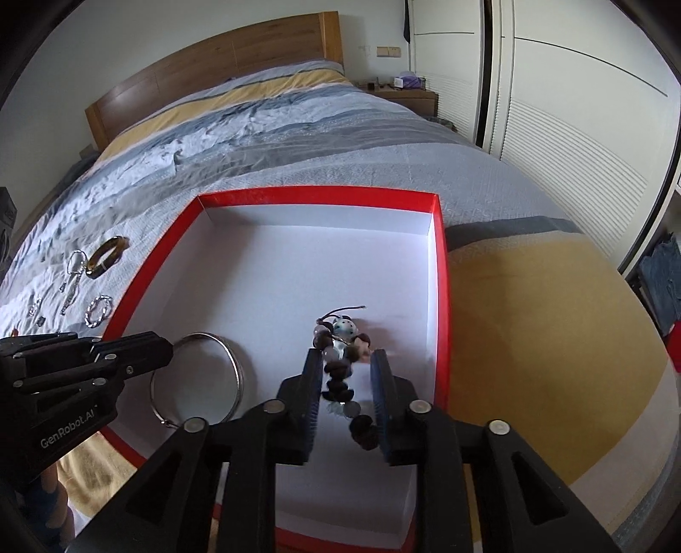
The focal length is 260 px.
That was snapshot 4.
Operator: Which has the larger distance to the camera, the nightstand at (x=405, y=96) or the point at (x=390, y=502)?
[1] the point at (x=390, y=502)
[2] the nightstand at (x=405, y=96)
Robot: 2
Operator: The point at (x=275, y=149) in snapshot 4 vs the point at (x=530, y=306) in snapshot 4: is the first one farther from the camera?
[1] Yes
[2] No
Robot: 1
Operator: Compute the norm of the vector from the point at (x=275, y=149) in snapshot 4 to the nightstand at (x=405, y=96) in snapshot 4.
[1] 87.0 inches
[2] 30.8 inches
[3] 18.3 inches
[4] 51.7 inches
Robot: 4
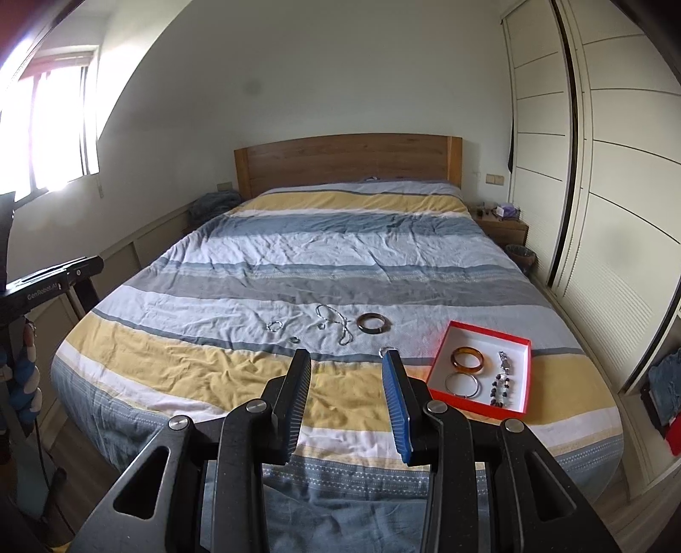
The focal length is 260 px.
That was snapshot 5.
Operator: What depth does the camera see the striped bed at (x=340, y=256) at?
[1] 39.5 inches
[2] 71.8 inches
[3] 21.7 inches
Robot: 1
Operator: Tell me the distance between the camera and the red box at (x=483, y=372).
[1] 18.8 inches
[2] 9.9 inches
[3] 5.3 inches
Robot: 1
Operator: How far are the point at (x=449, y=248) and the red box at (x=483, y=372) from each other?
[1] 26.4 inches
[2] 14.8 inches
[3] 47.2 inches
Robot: 1
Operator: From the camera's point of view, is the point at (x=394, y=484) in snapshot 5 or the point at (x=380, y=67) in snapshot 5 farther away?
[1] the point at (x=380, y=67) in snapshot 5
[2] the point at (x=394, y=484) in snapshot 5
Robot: 1
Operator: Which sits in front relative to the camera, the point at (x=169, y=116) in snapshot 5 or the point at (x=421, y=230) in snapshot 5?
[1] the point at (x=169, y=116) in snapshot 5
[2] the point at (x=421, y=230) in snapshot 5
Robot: 2
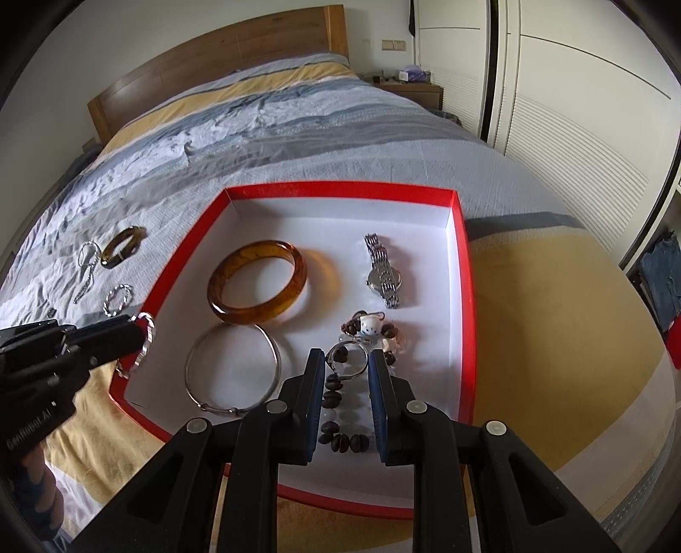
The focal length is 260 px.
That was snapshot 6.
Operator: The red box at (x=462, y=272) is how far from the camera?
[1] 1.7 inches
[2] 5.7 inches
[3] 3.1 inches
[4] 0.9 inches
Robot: 2
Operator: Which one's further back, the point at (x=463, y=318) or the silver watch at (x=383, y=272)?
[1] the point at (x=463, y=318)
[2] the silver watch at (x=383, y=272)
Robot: 2
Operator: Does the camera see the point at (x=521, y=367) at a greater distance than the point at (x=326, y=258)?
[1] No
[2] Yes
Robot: 1
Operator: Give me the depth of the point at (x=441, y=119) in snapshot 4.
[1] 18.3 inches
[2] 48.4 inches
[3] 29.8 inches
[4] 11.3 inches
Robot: 2
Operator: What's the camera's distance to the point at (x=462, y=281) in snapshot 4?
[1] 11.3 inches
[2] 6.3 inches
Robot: 2
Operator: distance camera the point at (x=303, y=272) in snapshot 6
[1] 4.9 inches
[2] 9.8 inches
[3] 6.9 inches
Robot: 3
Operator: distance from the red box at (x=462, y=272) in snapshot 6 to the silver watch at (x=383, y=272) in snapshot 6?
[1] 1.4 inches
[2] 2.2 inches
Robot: 2
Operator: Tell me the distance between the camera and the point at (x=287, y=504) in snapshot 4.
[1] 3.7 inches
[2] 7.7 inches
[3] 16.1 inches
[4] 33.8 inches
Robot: 1
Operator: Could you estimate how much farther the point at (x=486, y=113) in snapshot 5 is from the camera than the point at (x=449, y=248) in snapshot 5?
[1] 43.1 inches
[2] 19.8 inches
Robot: 2
